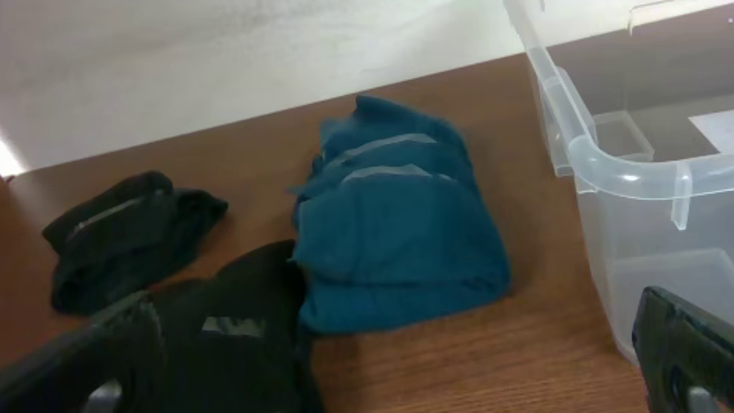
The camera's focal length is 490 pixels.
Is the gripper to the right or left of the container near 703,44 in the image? Left.
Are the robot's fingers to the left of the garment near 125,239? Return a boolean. False
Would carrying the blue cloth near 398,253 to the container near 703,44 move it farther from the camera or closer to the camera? Farther.
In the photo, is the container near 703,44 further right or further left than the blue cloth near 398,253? Right.
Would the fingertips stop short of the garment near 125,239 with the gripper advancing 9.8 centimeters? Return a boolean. True
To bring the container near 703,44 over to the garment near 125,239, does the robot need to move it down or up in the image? Down.
